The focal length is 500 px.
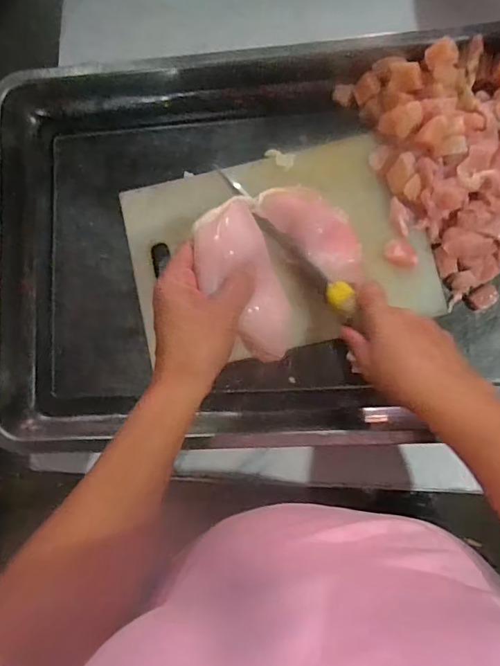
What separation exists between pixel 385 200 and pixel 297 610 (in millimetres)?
390

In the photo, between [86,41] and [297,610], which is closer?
[297,610]

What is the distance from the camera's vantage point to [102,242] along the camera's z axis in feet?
1.80

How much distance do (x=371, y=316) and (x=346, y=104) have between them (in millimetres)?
245

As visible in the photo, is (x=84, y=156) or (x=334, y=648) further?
(x=84, y=156)

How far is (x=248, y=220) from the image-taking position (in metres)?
0.40

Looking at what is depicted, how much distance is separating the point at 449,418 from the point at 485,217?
210 millimetres

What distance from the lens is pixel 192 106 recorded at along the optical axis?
532 mm

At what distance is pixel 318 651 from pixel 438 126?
0.43m

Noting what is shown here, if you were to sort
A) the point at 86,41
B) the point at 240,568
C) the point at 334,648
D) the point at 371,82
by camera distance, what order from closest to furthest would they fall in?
the point at 334,648
the point at 240,568
the point at 371,82
the point at 86,41

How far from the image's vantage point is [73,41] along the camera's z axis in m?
0.57

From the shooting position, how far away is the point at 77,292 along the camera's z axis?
21.34 inches

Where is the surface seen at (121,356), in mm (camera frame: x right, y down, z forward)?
(-142, 26, 549)

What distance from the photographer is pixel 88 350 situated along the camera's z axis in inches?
21.31

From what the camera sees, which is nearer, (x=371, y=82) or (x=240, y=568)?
(x=240, y=568)

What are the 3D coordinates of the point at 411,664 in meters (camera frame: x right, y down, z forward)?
(0.061, 0.126, 0.189)

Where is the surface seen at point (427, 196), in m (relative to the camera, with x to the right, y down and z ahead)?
(0.167, -0.128, 0.469)

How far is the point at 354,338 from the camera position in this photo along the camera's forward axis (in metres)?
0.43

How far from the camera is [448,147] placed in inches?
18.11

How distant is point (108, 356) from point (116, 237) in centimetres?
13.3

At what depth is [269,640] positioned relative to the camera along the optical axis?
0.676ft

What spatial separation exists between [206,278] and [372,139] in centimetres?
25.1

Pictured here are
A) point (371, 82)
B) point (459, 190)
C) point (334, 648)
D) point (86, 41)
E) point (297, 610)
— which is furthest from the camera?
point (86, 41)
